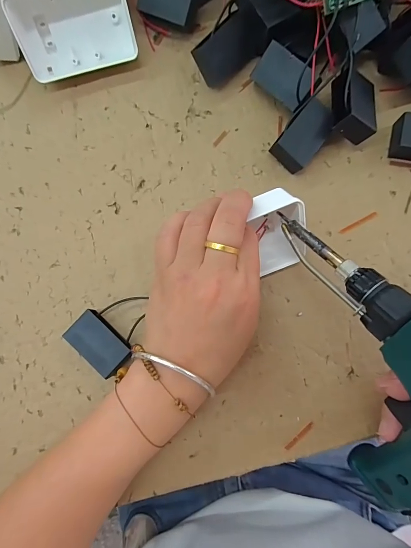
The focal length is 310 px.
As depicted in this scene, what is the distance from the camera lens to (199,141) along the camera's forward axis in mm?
269

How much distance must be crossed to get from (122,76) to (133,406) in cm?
27.4

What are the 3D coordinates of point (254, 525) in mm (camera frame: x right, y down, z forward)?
(39, 200, 240)

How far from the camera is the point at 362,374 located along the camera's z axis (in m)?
0.24

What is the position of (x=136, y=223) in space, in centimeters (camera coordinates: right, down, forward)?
(-5.8, -4.1, 25.9)

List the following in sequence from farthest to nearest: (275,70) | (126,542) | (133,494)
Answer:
(126,542), (275,70), (133,494)

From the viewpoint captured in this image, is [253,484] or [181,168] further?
[253,484]

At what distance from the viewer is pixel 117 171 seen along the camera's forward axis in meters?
0.27

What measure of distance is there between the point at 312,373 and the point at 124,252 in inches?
6.95

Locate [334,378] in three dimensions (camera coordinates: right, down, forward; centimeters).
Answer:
(9.7, 8.0, 23.8)

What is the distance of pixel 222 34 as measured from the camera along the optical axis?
0.27 meters

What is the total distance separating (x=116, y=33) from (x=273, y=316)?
271 mm

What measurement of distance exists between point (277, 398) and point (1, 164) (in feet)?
0.99

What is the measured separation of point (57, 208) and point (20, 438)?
0.616 ft

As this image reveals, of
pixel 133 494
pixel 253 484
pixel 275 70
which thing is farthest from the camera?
pixel 253 484

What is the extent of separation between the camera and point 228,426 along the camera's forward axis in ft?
0.76

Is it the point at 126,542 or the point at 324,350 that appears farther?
the point at 126,542

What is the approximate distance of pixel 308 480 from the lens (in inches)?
12.53

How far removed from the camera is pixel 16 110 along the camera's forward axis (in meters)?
0.28

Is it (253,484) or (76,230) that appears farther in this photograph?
(253,484)

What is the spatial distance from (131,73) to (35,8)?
0.08m

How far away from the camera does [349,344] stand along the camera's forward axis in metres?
0.24

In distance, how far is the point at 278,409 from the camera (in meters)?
0.23
